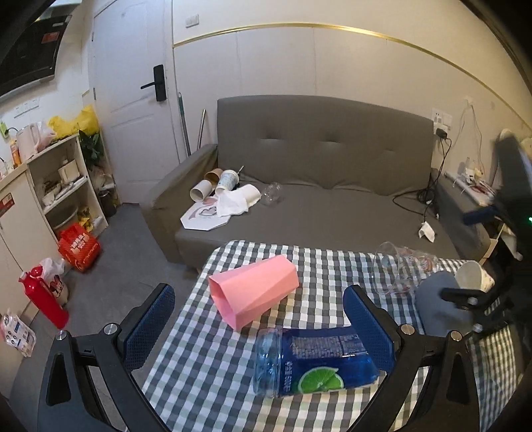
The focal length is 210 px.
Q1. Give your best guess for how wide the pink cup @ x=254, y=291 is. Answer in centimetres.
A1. 5.9

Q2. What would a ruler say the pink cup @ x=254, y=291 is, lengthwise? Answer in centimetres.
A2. 10.7

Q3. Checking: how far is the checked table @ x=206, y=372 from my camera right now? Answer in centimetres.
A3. 17.6

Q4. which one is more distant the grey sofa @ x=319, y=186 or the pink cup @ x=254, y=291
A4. grey sofa

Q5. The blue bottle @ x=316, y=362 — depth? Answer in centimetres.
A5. 12.9

